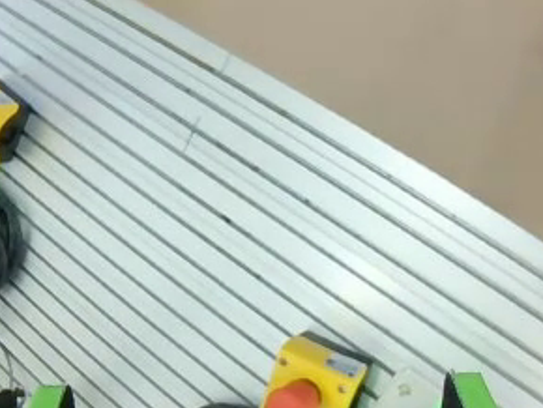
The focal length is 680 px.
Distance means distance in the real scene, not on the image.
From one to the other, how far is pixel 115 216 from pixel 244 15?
327 mm

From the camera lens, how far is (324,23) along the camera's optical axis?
0.452 meters

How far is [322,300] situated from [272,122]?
171 mm

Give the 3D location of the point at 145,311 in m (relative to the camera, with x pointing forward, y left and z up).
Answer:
(0.721, 0.136, -0.116)

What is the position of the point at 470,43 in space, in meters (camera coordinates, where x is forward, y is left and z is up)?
(0.410, -0.126, 0.101)

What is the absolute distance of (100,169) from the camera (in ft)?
2.389

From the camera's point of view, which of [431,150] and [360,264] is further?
[360,264]

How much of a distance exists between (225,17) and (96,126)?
292 millimetres

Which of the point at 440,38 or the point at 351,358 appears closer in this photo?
the point at 440,38

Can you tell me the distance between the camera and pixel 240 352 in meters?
0.672

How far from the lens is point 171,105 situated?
2.220 ft

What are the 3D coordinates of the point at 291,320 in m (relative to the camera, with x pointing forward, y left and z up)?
(0.641, -0.019, -0.111)

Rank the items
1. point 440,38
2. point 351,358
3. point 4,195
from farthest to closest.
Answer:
point 4,195, point 351,358, point 440,38

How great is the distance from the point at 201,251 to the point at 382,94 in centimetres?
30.3

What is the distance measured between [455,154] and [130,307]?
1.432 ft

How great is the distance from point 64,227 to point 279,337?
0.954 feet

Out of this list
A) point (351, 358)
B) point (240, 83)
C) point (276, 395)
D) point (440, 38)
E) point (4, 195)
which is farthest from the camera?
point (4, 195)

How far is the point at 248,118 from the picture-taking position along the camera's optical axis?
63.8 centimetres

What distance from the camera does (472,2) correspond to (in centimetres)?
40.5

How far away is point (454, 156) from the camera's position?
0.424m

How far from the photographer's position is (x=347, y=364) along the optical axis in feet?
1.927

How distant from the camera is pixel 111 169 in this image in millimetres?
721
